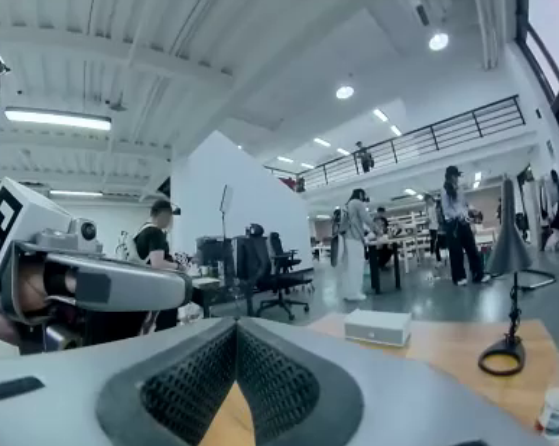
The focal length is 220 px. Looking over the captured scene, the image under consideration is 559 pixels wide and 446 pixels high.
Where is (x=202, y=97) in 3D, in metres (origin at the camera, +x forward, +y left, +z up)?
(2.254, 0.864, 1.496)

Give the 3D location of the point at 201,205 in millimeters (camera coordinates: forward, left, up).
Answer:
(3373, 1256, 282)

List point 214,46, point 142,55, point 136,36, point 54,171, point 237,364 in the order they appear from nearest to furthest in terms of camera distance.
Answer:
point 237,364
point 136,36
point 142,55
point 214,46
point 54,171

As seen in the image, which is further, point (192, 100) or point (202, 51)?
point (192, 100)

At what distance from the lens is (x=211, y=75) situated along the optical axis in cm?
183.5

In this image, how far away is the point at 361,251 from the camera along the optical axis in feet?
9.75

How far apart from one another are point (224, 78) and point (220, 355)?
245.7 cm

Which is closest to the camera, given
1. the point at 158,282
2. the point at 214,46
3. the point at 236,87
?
the point at 158,282

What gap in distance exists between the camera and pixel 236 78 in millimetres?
1933

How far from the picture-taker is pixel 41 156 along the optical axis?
7.903ft

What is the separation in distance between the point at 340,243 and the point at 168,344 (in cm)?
315.2

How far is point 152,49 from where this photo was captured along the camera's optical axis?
1.41 metres

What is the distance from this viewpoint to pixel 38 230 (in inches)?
4.49

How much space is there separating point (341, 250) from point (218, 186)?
7.379 ft

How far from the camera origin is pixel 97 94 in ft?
5.58

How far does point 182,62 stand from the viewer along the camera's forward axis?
5.317 ft

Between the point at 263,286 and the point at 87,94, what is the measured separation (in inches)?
123.78

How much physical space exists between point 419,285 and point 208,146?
13.576ft

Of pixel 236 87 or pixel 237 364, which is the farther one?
pixel 236 87

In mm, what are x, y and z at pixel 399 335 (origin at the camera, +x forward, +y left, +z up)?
(739, -456, -414)

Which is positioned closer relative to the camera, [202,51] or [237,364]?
[237,364]

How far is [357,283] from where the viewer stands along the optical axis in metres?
2.96

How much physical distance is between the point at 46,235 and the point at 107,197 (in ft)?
16.76
